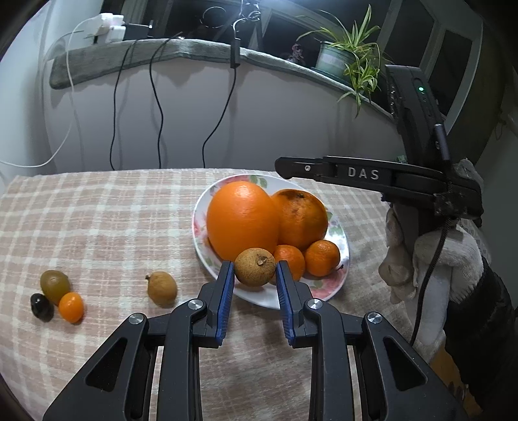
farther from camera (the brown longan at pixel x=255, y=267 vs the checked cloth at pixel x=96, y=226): the checked cloth
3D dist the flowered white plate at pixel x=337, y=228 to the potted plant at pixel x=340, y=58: 49.8 cm
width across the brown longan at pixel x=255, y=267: 2.5 cm
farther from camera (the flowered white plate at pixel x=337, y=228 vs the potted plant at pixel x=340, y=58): the potted plant
